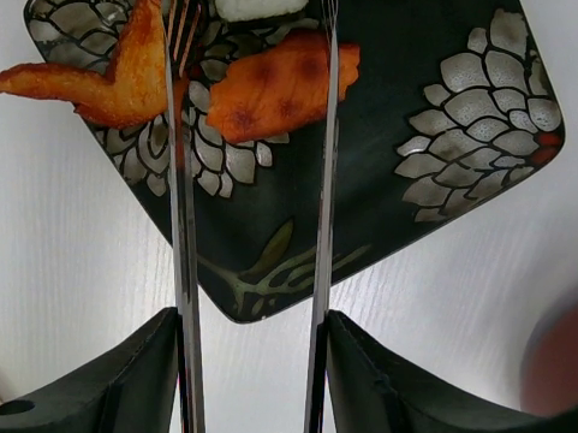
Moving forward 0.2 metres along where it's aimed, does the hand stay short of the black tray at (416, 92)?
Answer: no
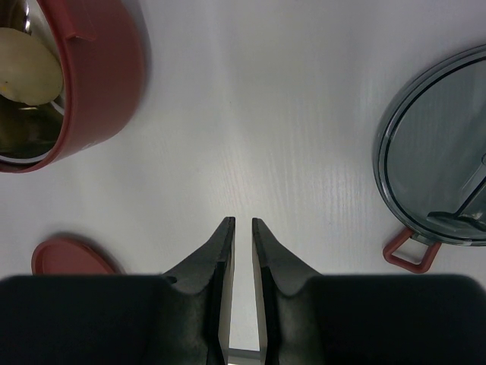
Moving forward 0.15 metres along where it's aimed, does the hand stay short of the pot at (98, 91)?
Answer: no
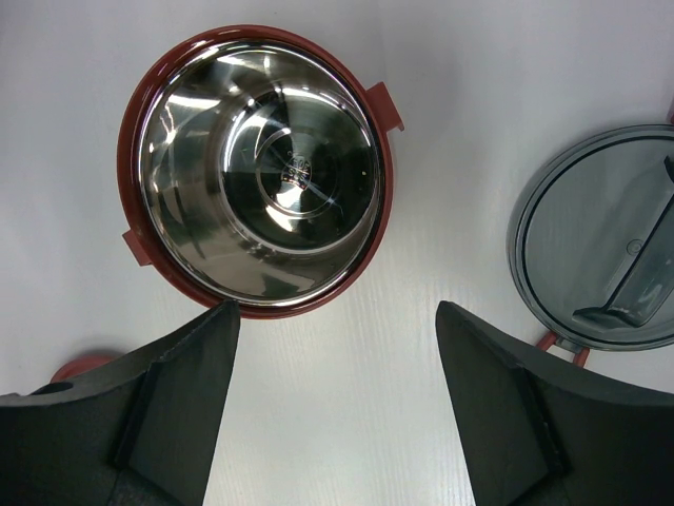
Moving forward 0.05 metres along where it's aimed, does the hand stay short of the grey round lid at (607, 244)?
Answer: yes
